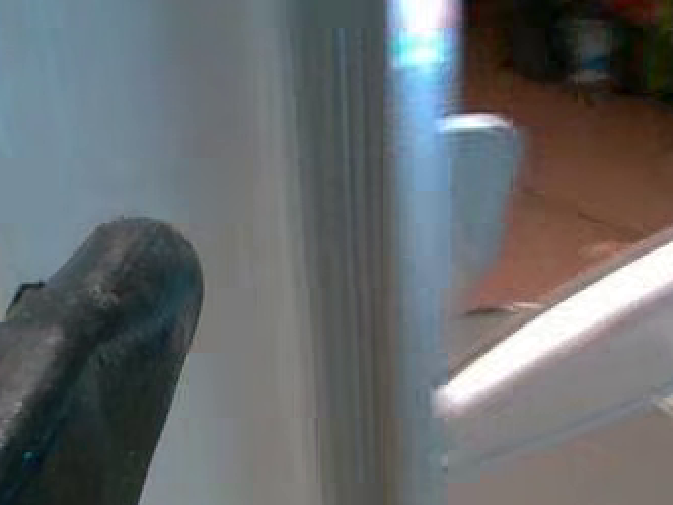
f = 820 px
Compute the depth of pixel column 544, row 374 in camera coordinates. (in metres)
Roughly 0.280 metres.

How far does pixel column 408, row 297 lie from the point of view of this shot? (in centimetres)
Roughly 23.7 centimetres.

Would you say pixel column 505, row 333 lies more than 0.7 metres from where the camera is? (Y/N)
N.

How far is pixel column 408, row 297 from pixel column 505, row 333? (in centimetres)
Roughly 6.3 centimetres.

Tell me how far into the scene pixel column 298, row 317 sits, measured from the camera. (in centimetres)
Roughly 22.7 centimetres.

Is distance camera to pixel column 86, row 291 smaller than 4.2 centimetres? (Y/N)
N.

